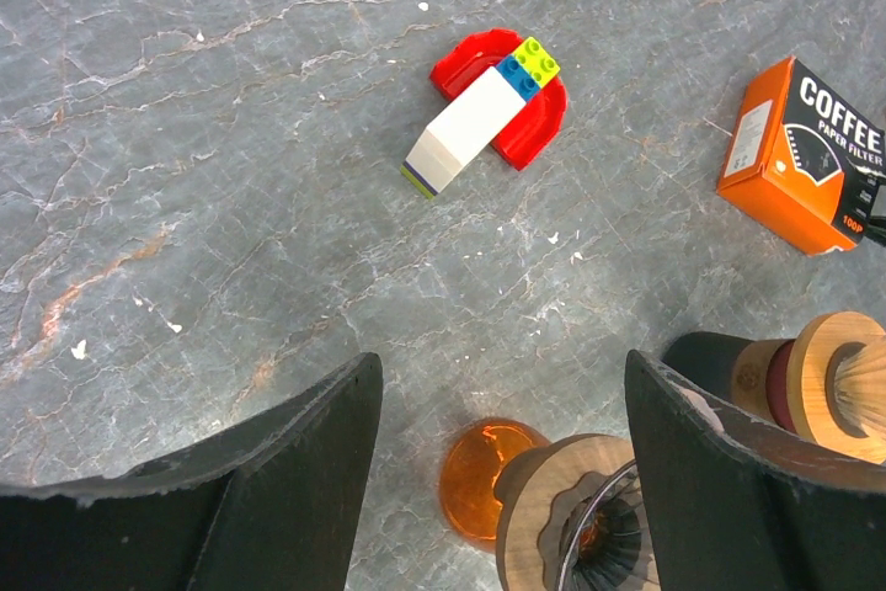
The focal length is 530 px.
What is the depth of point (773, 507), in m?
0.066
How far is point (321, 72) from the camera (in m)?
0.368
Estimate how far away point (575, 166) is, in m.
0.442
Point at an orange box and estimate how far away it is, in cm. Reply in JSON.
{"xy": [805, 160], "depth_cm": 47.6}
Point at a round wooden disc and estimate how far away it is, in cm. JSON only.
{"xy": [838, 329], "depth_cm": 33.4}
